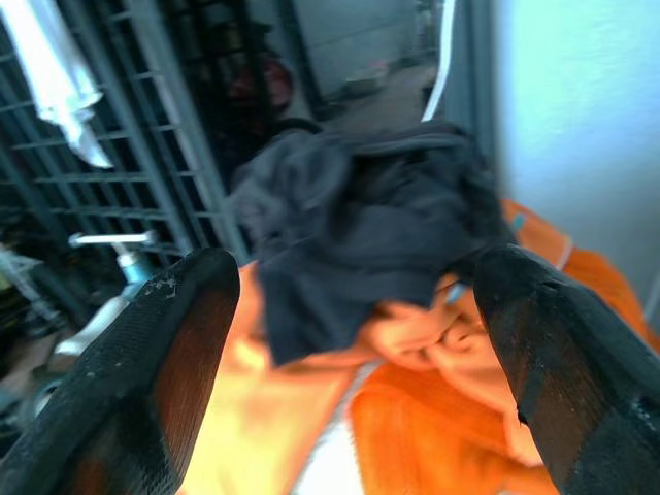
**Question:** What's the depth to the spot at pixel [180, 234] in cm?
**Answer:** 125.4 cm

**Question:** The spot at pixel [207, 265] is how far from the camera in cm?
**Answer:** 8.6 cm

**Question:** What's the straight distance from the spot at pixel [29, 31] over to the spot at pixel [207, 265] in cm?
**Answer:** 127.2 cm

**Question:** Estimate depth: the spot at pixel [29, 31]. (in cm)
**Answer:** 100.2 cm

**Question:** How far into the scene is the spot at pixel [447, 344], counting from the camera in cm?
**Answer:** 19.0 cm

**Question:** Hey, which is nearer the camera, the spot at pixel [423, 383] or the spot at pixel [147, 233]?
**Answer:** the spot at pixel [423, 383]

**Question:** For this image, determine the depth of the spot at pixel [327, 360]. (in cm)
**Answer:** 19.6 cm

